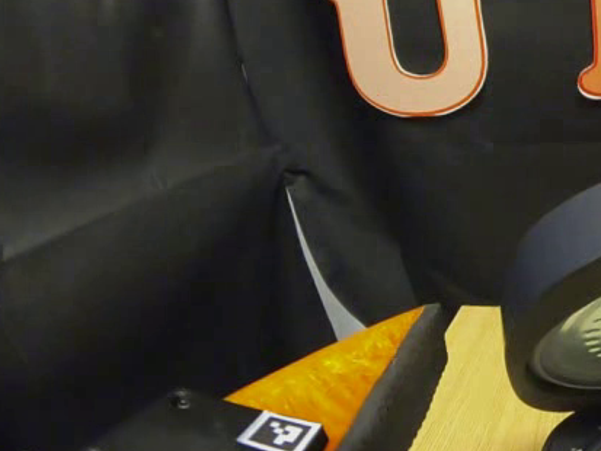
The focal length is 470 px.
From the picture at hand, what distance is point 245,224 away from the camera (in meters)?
0.894

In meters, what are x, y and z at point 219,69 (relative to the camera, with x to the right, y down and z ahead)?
(-0.174, -0.311, 0.846)

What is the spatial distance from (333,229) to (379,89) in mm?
374

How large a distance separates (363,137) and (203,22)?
40.2cm

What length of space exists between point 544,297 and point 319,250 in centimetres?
89.2

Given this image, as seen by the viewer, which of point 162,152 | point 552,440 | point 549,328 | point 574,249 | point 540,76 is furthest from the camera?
point 162,152

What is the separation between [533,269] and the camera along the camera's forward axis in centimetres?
16.5

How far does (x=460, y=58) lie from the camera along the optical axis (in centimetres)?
62.3

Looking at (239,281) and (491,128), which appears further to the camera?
(239,281)

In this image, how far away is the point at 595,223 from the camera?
0.142m

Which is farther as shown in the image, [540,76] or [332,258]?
[332,258]

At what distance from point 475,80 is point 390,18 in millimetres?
189

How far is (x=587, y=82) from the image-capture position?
0.501 meters

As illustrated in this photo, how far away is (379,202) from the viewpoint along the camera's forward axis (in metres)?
0.948

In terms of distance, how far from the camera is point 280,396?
4.39 inches

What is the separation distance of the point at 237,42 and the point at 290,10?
133 millimetres

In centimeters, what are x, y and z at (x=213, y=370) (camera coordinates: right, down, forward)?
(-18.5, 29.3, 81.0)

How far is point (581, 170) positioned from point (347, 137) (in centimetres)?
45.6

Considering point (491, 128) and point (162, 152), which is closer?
point (491, 128)

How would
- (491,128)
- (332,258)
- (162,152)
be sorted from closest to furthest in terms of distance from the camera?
(491,128) → (162,152) → (332,258)

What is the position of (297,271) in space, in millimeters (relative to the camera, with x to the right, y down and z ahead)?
(-11, 112, 1033)

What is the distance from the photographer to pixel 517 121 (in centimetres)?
60.9

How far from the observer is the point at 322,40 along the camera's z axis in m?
0.813
